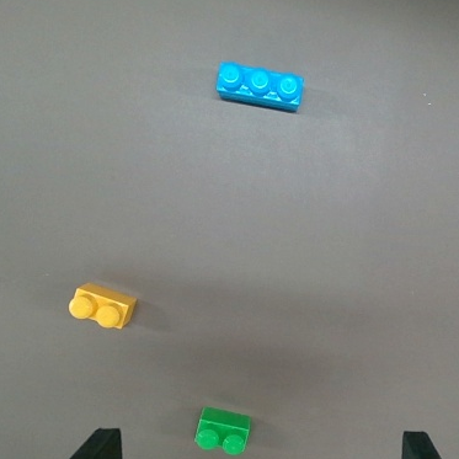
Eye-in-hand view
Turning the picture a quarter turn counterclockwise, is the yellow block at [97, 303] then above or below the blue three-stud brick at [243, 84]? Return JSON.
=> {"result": "below"}
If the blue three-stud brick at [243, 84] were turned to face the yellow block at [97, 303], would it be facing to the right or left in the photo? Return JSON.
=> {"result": "left"}
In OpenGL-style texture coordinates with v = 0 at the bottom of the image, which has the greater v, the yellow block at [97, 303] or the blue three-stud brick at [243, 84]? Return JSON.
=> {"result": "the blue three-stud brick"}
